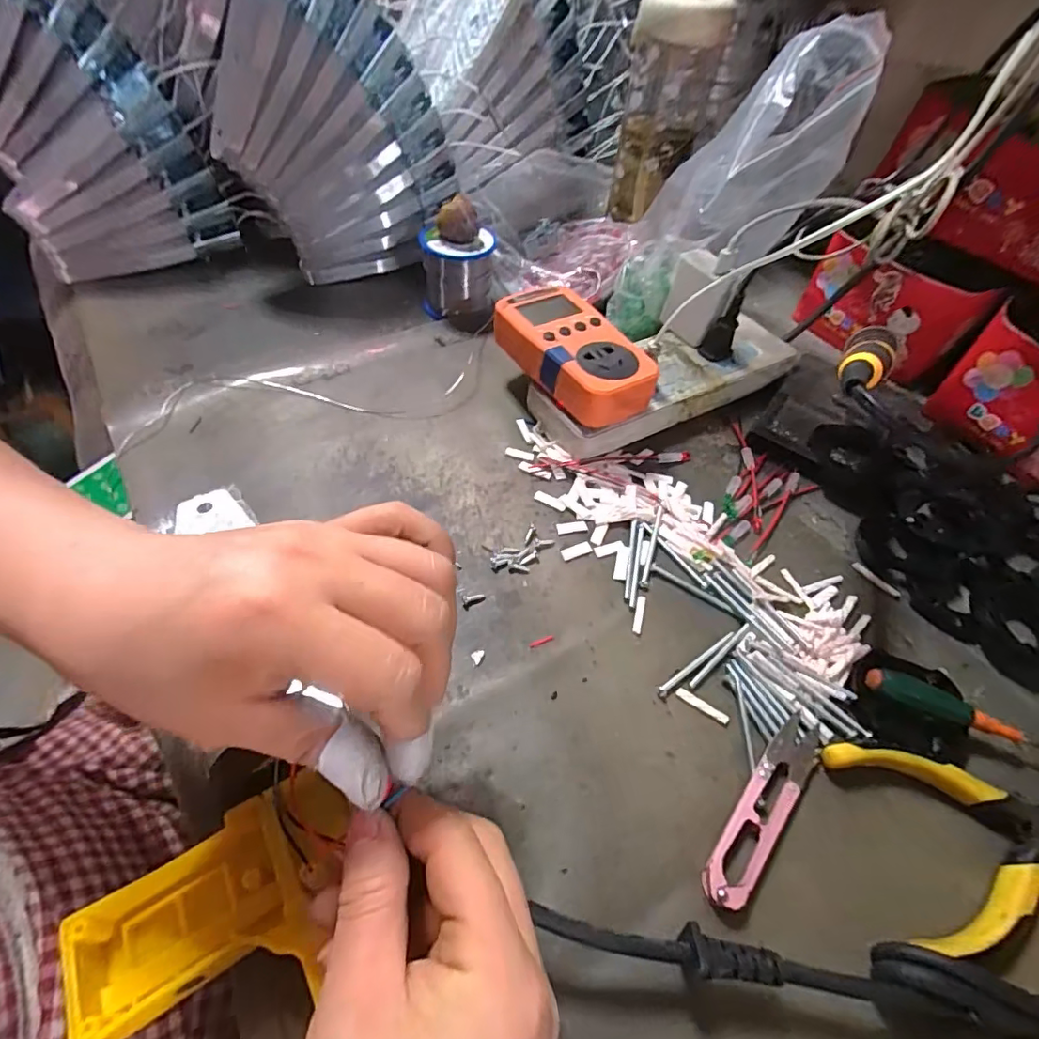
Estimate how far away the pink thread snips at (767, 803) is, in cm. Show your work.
Endpoints: (803, 732), (715, 909)
Physical span ≈ 9.4 cm
Apparent span = √((803 − 715)² + (909 − 732)²) = 198 px
Focal length ≈ 530 px
Distance from the camera = focal length × physical span ÷ apparent span = 530 × 9.4 ÷ 198 = 25.2 cm
